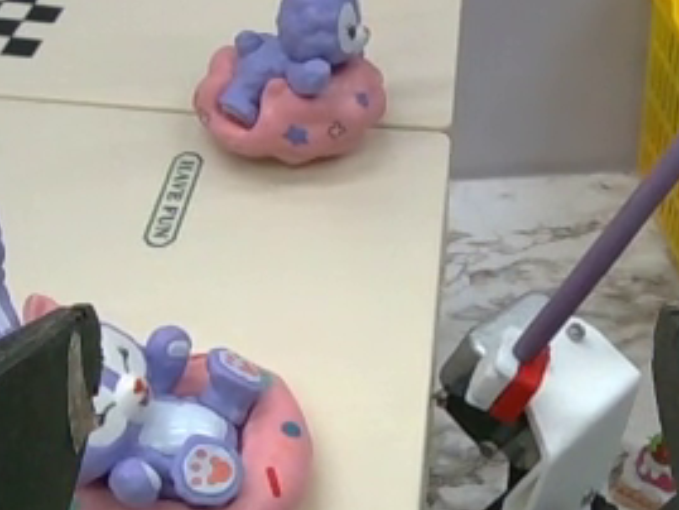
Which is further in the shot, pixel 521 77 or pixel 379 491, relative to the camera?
pixel 521 77

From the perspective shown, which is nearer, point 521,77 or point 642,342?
point 642,342

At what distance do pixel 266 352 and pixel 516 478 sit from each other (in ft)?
0.265

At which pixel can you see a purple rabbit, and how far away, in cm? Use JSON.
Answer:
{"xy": [170, 435], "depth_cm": 23.4}

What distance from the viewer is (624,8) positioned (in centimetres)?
85.1

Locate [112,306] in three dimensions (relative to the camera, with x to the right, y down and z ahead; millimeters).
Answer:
(-65, 15, 294)

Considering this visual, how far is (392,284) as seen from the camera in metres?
0.295

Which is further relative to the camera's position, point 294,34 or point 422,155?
point 422,155

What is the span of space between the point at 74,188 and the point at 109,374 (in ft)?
0.403

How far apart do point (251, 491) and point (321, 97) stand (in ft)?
0.441

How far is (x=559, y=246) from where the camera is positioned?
90.0cm

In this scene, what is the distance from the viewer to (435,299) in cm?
29.0

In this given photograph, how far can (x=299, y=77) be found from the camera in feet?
1.016

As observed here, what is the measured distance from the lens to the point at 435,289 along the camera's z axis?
0.961 feet

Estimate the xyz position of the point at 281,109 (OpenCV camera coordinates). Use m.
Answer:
(-0.018, -0.046, 0.315)

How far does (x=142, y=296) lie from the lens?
0.296 meters

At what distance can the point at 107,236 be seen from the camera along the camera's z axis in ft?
1.031

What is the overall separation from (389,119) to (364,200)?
0.043 meters
